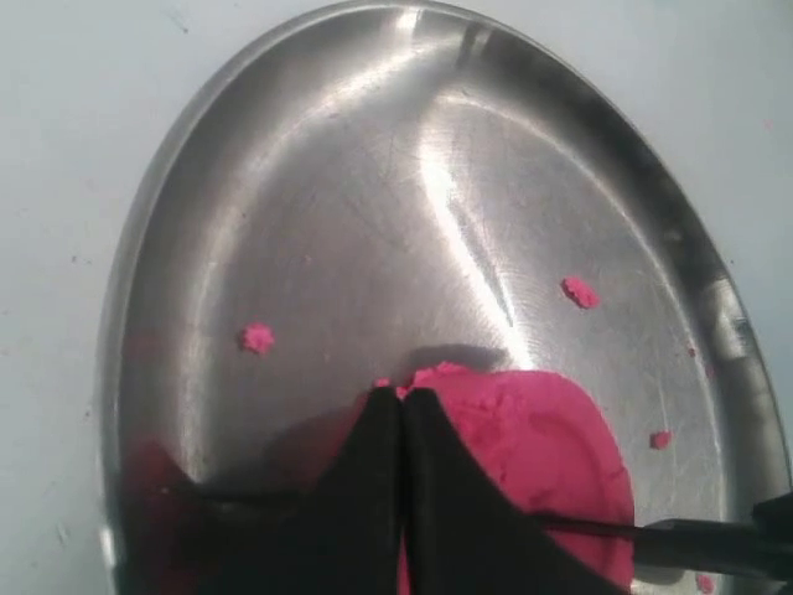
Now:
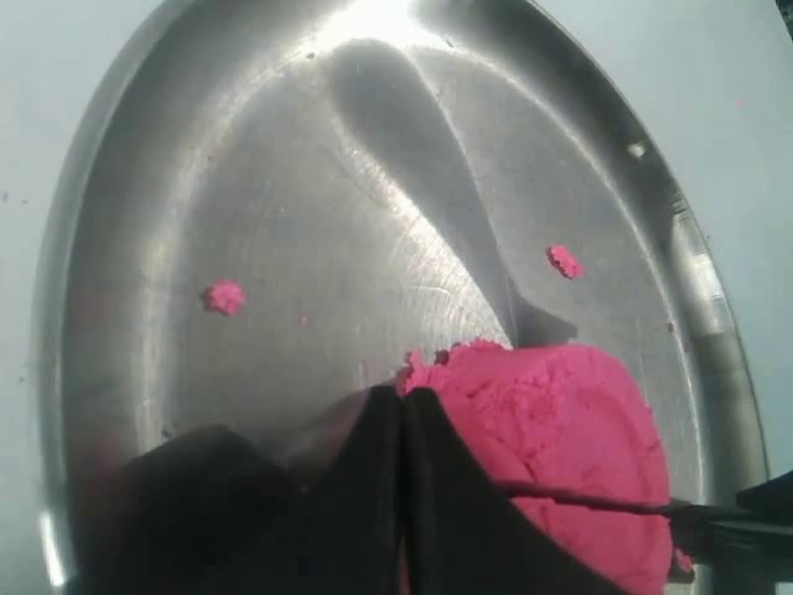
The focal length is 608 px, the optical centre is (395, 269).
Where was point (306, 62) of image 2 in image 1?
[330, 122]
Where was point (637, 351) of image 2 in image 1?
[655, 377]
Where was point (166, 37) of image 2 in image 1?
[205, 116]
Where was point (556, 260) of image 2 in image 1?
[571, 292]
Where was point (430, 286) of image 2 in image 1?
[444, 321]
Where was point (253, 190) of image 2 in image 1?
[281, 241]
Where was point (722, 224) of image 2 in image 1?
[750, 248]
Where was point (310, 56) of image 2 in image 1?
[333, 116]
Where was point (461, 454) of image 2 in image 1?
on the gripper
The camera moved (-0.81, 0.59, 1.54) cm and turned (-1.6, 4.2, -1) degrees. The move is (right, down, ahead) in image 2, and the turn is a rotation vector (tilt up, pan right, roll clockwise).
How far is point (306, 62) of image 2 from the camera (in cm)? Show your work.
Match in image 1: (330, 122)
Lens distortion: small
With the camera's turn undone = (330, 122) rotated by (1.6, -4.2, 1) degrees = (287, 101)
Shift in y = 101 - 62 = 39 px
Pixels from centre = 101 - 269 = -168 px
Depth = (focal length * move down - pixels from centre * move ahead) / shift = (608 * 0.59 - (-168) * 1.54) / 39 = (358.72 - (-258.72)) / 39 = 617.44 / 39 = 15.8 cm
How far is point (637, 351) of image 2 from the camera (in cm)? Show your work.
Match in image 1: (655, 377)
Lens distortion: small
With the camera's turn undone = (655, 377) rotated by (1.6, -4.2, 1) degrees = (601, 361)
Shift in x = 601 - 637 = -36 px
Pixels from centre = 601 - 395 = 206 px
Depth = (focal length * move right - pixels from centre * move ahead) / shift = (608 * (-0.81) - 206 * 1.54) / (-36) = (-492.48 - 317.24) / (-36) = -809.72 / (-36) = 22.5 cm
